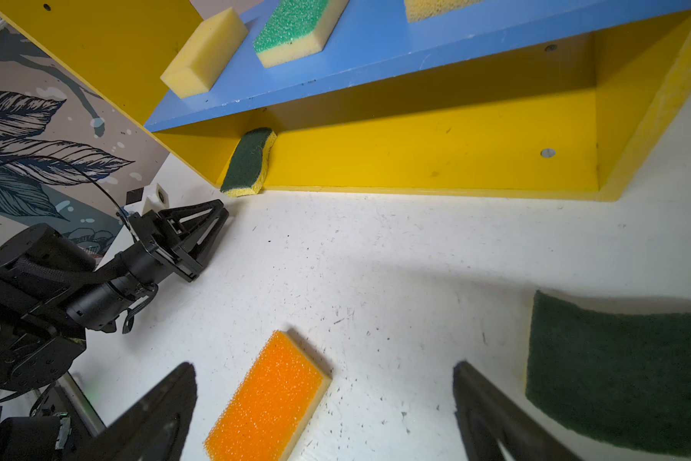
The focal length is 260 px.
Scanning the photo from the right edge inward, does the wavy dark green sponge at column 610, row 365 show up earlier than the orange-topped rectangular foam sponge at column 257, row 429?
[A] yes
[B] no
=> [A]
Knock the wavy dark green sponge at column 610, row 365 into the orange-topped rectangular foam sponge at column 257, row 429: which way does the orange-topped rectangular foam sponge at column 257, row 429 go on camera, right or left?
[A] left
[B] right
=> [A]
